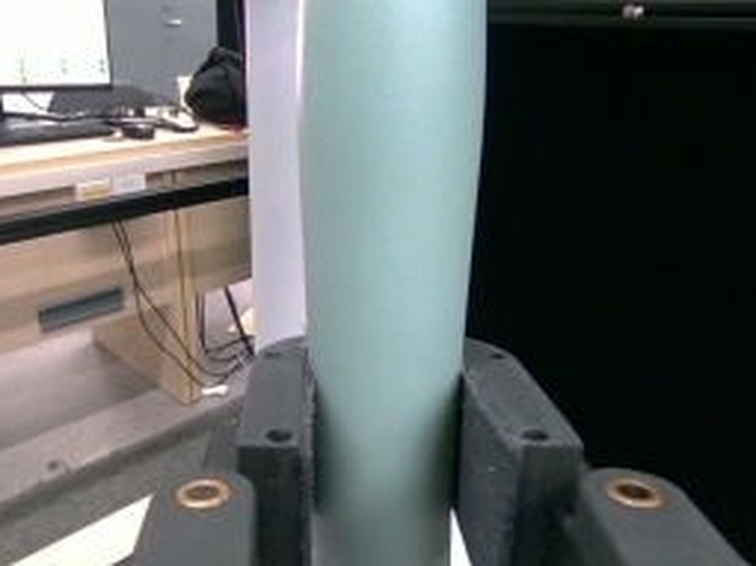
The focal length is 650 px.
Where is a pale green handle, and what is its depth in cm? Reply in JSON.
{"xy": [392, 51], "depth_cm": 8.0}
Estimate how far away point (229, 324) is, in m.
2.05
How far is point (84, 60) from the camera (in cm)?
162.3
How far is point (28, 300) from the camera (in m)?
1.44
